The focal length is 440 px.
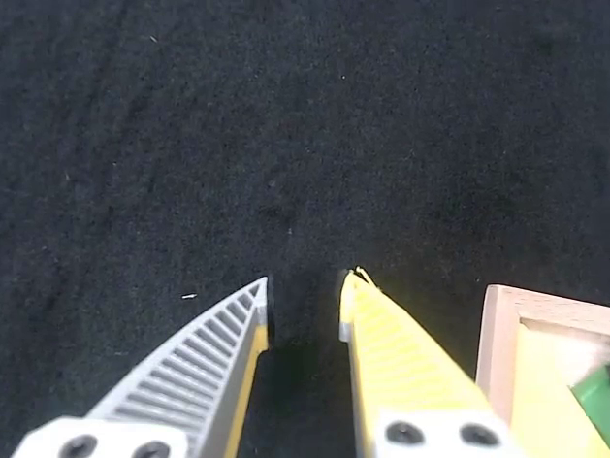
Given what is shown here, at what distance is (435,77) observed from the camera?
0.17 meters

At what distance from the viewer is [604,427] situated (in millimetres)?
157

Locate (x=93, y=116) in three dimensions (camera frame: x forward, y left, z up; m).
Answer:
(0.151, 0.073, 0.039)

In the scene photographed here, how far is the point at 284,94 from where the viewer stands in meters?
0.16

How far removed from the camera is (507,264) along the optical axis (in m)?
0.17

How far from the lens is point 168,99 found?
0.16 meters

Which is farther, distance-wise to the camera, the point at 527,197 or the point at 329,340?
the point at 527,197

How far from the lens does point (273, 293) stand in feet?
0.49

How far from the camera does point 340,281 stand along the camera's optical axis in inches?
6.11

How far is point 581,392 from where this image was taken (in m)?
0.16

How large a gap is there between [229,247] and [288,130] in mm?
48

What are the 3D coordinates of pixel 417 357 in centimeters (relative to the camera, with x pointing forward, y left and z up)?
(10.0, -2.5, -2.9)

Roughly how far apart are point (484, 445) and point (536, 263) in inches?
4.41

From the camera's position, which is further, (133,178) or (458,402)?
(133,178)

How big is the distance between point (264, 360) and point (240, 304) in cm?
3.5

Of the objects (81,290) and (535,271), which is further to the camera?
(535,271)

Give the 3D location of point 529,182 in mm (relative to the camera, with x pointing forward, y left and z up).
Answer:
(173, -87, 18)

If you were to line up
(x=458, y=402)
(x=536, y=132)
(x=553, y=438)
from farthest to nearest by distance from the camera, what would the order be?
1. (x=536, y=132)
2. (x=553, y=438)
3. (x=458, y=402)

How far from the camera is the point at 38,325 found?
0.453ft

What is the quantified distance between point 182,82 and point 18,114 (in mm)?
56

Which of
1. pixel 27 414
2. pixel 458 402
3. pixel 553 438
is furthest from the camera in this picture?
pixel 553 438

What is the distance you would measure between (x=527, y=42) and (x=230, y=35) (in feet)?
0.40

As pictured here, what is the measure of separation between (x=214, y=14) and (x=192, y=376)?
132 millimetres
